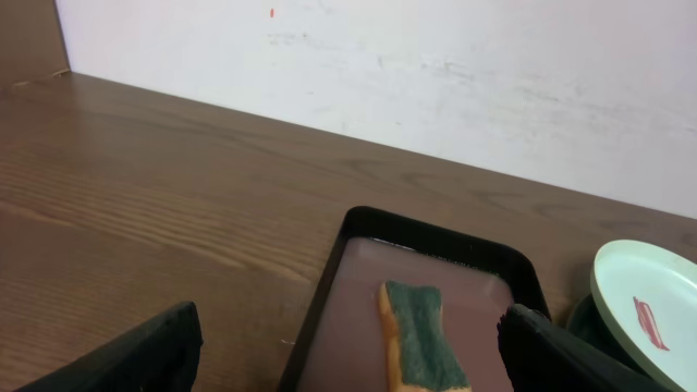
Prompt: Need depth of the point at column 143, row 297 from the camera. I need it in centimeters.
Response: 27.4

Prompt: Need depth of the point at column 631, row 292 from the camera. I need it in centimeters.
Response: 35.8

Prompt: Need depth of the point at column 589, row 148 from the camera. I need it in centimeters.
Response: 57.2

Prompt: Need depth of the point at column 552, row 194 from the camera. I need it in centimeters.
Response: 57.6

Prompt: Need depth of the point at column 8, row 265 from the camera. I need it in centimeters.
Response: 27.4

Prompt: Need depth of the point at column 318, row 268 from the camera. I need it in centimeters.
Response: 33.9

